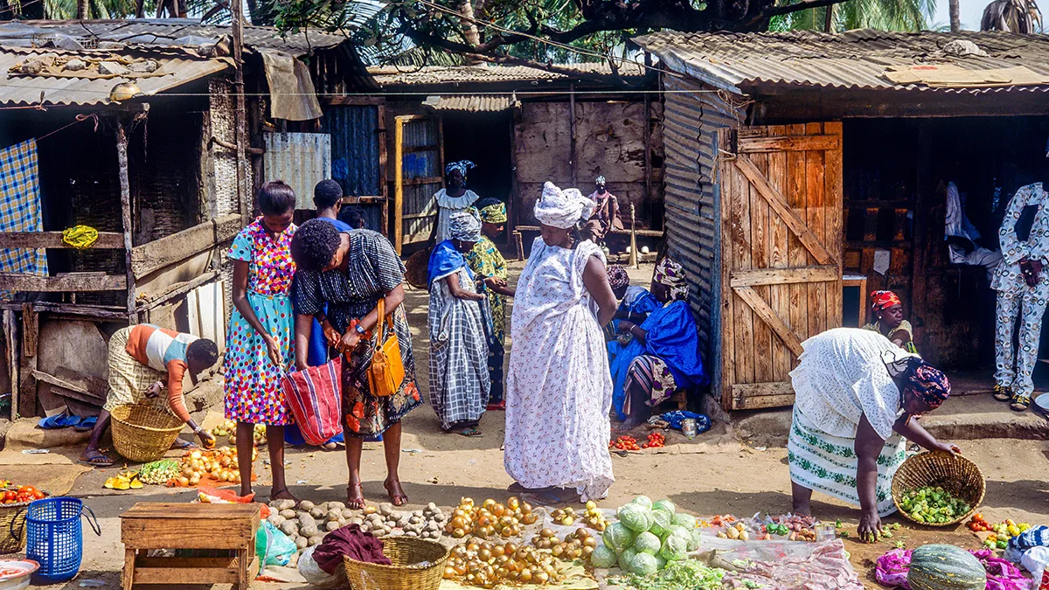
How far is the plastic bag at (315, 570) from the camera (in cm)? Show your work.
Edge pixels: (301, 553), (338, 586)
Actual span ≈ 23.9 cm
Span in the image = √((338 − 301)² + (586 − 553)²) = 50 px
Focal length ≈ 1000 px
Distance from the camera = focal length × actual span ÷ span in the image = 1000 × 23.9 ÷ 50 = 478.0 cm
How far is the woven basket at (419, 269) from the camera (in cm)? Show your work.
Edge pixels: (424, 248), (421, 289)
Actual span ≈ 37.1 cm
Span in the image = √((424 − 421)² + (289 − 248)²) = 41 px
Distance from the camera = focal length × actual span ÷ span in the image = 1000 × 37.1 ÷ 41 = 904.9 cm
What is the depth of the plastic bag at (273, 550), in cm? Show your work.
Edge pixels: (261, 521), (261, 573)
Actual span ≈ 27.1 cm
Span in the image = 573 − 521 = 52 px
Distance from the camera = focal length × actual span ÷ span in the image = 1000 × 27.1 ÷ 52 = 521.2 cm
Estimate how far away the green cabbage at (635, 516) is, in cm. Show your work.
Edge pixels: (618, 518), (652, 518)
Actual span ≈ 17.3 cm
Span in the image = 652 − 618 = 34 px
Distance from the camera = focal length × actual span ÷ span in the image = 1000 × 17.3 ÷ 34 = 508.8 cm
